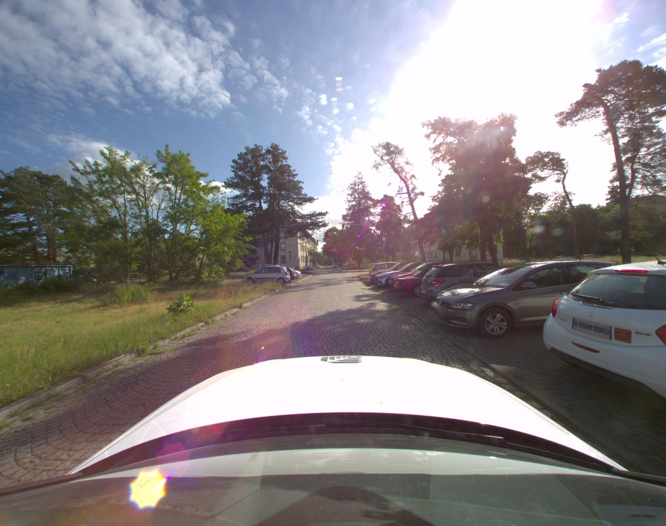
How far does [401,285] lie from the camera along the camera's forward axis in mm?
10735

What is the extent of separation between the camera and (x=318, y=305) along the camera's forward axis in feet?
29.5

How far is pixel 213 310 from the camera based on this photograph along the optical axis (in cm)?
785

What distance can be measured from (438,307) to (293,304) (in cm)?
554

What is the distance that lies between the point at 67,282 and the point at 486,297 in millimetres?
24940

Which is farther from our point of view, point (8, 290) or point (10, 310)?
point (8, 290)

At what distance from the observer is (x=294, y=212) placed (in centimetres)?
3820

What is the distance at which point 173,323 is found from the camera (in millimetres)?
6186

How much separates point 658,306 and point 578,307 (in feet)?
2.15

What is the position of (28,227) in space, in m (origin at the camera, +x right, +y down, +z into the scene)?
(-49.09, -5.33, 39.55)

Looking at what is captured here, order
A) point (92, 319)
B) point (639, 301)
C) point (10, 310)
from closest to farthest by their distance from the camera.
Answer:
point (639, 301) → point (92, 319) → point (10, 310)

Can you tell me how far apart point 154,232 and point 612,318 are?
19.7m

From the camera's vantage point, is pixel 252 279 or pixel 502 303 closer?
pixel 502 303

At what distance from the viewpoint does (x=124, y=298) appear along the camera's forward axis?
394 inches

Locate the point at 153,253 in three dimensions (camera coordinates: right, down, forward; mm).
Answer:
(-14458, -595, 19514)

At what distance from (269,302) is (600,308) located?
9.78m

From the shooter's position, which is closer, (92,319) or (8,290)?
(92,319)

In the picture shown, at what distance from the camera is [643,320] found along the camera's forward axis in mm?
2415

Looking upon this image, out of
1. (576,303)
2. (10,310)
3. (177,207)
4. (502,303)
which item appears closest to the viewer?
(576,303)

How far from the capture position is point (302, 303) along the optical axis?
9.45 m

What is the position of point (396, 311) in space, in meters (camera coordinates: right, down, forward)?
(1.84, 1.56, 7.85)

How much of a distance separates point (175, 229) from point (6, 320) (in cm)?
1021

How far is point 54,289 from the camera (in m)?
14.6
